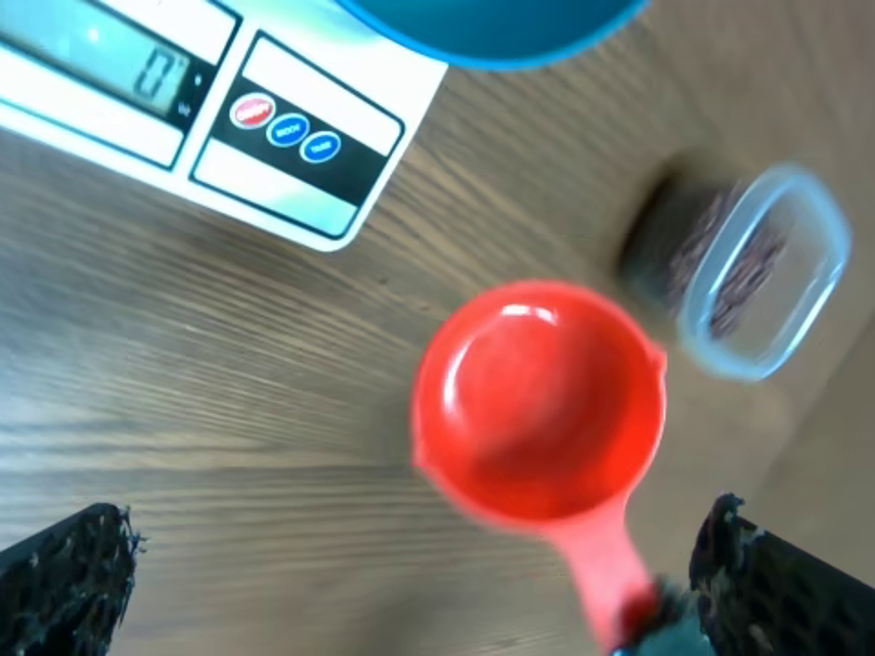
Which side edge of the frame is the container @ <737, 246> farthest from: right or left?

left

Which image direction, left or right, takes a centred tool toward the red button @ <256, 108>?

left

